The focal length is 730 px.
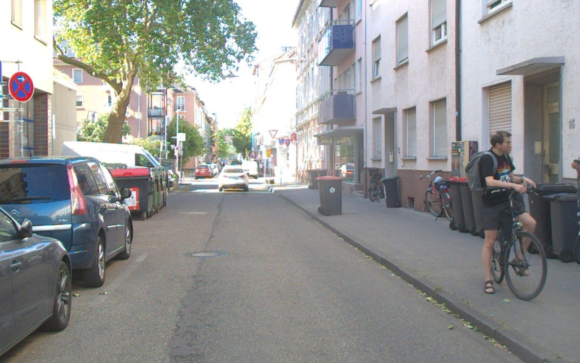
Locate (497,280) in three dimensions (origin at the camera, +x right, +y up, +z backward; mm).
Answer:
(2417, -1099, -8687)

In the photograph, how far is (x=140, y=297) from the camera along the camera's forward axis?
847 cm

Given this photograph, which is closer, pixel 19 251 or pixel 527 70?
pixel 19 251

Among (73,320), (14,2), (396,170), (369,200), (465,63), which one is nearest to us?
(73,320)

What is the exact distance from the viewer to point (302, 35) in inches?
2133

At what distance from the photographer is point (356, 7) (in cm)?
3047

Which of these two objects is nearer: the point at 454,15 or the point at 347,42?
the point at 454,15

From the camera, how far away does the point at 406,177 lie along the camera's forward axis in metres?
22.3

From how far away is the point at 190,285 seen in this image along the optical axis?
921 cm

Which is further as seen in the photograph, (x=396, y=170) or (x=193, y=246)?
(x=396, y=170)

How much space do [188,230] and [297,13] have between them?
3939 centimetres

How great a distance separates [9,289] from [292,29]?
2198 inches

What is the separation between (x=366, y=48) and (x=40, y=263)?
23.5 metres

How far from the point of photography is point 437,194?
18.4 metres

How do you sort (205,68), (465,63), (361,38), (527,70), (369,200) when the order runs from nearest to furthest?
(527,70) < (465,63) < (369,200) < (361,38) < (205,68)

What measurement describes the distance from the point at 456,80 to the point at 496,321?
11.0 meters

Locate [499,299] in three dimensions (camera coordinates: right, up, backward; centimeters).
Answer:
(225, -121, -800)

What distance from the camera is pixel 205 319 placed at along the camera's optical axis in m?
7.15

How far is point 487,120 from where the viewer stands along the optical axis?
612 inches

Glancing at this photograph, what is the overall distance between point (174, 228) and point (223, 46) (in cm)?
3295

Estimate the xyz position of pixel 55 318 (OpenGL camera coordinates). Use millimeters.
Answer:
(-2166, -1208, -6623)

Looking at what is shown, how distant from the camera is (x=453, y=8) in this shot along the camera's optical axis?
1742 centimetres

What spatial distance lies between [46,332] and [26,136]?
18.0m
